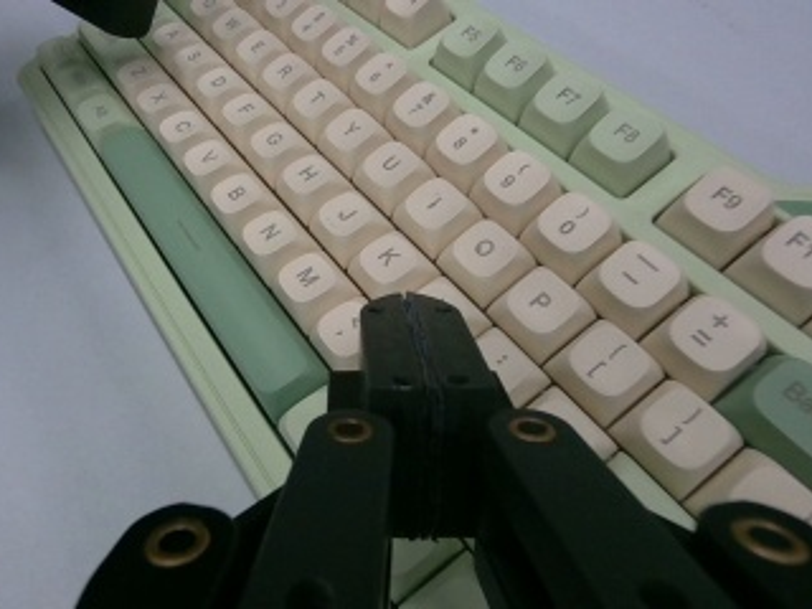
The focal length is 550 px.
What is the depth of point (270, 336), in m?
0.137
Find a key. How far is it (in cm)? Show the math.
Position in the image: (397, 267)
Edge pixels: (365, 292), (415, 249)
Size in the image = sqrt((415 - 365)^2 + (292 - 249)^2) = 66 px
True size ≈ 1.7 cm
Distance from the camera = focal length * true size / size in the image = 550 * 1.7 / 66 = 14.2 cm
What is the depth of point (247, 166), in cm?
17.0
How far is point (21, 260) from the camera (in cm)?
19.9
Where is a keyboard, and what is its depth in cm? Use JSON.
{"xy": [584, 153], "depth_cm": 14.1}
